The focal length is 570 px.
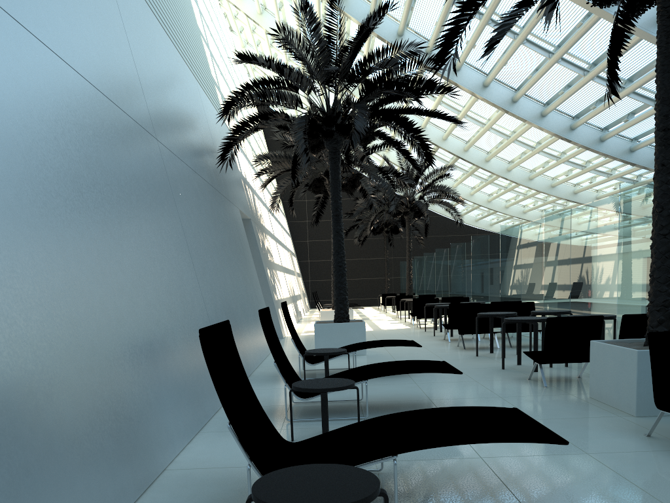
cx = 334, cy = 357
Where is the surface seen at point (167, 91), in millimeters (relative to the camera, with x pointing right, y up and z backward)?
(-2463, 3920, -8403)

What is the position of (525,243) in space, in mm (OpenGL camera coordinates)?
(4470, 2673, -13415)

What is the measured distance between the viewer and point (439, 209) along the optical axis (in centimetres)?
3494

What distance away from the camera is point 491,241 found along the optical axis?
16.2m

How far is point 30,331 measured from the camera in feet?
9.89

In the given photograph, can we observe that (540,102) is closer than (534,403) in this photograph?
No

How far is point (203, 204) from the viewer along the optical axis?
891cm

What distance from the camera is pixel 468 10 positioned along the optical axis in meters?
6.36

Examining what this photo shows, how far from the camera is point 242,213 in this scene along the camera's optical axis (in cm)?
1389

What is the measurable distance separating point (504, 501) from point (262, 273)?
1252 cm

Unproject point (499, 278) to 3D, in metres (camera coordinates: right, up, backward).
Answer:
(4.48, 2.17, -15.53)

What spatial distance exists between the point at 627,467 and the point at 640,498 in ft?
1.99

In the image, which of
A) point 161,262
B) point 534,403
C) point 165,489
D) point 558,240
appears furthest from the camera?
point 558,240

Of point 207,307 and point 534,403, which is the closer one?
point 534,403

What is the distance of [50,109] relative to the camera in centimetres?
403

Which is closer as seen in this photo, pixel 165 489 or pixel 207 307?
pixel 165 489

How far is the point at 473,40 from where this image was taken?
14608 millimetres

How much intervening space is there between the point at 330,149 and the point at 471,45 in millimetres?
6583

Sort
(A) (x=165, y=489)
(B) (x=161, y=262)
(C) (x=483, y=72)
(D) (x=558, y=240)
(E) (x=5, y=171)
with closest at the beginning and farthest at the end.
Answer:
1. (E) (x=5, y=171)
2. (A) (x=165, y=489)
3. (B) (x=161, y=262)
4. (D) (x=558, y=240)
5. (C) (x=483, y=72)

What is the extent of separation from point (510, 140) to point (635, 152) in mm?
4214

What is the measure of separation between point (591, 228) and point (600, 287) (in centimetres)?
109

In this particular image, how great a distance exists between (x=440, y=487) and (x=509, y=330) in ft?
28.6

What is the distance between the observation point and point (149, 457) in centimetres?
416
